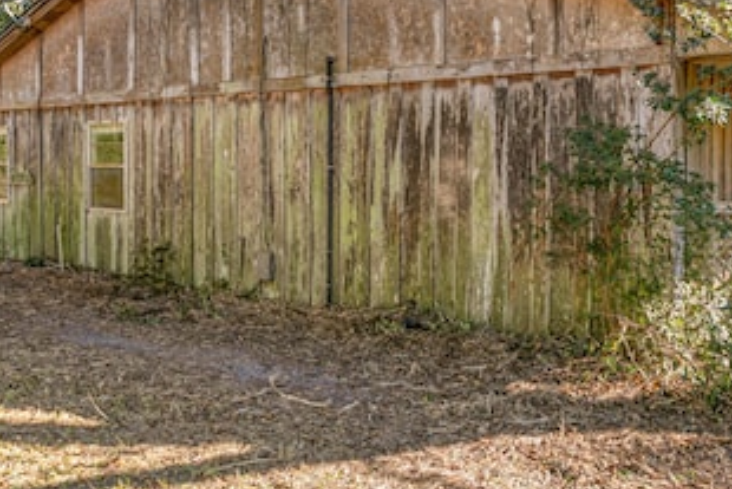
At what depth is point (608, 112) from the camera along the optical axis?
246 inches

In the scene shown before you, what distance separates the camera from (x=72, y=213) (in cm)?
1076

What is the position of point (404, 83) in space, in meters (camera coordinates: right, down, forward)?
(0.38, -1.57, 7.40)

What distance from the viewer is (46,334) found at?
7.55 meters

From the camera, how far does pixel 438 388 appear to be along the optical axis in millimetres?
5831

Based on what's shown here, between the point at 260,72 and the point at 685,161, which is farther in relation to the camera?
the point at 260,72

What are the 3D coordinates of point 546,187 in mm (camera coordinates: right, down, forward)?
(1544, -501, 6647)

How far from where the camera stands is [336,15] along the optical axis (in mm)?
7780

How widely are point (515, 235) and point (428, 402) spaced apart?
1997mm

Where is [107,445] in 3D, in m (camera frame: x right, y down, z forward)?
(-1.52, 1.16, 4.71)

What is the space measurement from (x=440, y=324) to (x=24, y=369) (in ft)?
11.7

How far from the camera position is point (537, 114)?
6632 millimetres

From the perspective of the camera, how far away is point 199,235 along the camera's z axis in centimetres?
931

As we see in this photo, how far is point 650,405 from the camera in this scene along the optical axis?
17.6ft

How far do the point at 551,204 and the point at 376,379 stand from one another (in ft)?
6.85

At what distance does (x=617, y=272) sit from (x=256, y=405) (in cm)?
296

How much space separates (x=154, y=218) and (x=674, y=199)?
6.37 metres

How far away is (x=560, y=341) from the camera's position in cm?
663

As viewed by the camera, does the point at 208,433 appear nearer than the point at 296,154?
Yes

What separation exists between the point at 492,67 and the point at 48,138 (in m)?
7.11

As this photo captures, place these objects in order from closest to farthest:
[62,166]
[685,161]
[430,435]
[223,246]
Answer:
[430,435], [685,161], [223,246], [62,166]

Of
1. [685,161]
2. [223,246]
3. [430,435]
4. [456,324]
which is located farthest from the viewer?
[223,246]
